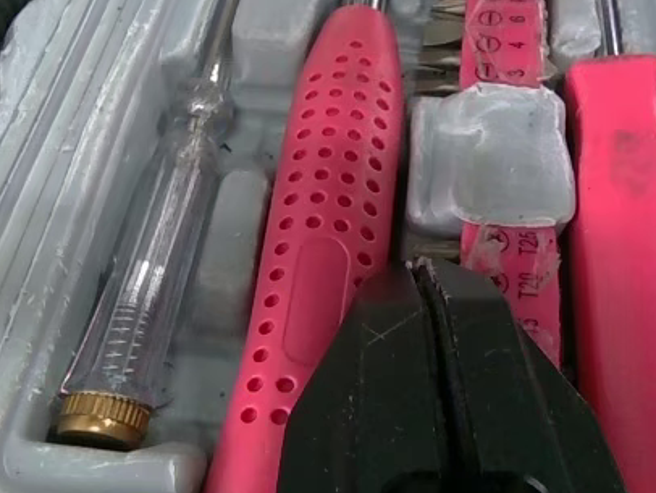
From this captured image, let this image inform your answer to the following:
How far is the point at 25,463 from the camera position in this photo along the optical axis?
8.9 cm

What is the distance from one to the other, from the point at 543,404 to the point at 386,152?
6.4 centimetres

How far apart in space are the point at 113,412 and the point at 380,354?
0.047 m

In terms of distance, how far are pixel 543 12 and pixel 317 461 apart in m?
0.115

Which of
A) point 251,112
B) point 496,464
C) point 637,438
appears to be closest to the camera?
point 496,464

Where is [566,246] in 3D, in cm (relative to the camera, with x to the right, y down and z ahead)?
(4.2, 0.0, 11.0)

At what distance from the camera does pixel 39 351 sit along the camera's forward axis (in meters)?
0.098

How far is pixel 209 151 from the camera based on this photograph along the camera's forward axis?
0.409ft

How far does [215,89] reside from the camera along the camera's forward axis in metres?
0.130

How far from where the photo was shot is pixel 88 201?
0.359 ft

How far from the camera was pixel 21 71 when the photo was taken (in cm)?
12.4

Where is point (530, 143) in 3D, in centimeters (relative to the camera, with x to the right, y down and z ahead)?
(3.8, -1.9, 11.7)

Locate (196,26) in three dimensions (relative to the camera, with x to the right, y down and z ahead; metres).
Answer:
(-0.028, -0.047, 0.135)

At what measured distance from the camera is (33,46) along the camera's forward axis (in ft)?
0.418

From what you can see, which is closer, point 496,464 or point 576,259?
point 496,464

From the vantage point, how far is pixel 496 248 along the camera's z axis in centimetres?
10.7

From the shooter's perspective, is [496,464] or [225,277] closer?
[496,464]

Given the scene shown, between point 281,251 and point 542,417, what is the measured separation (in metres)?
0.058

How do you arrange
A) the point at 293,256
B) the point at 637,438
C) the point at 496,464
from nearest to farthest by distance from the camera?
the point at 496,464, the point at 637,438, the point at 293,256

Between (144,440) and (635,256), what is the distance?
0.082 m

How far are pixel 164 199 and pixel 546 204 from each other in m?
0.069

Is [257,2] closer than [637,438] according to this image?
No

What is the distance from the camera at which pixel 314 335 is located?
0.100m
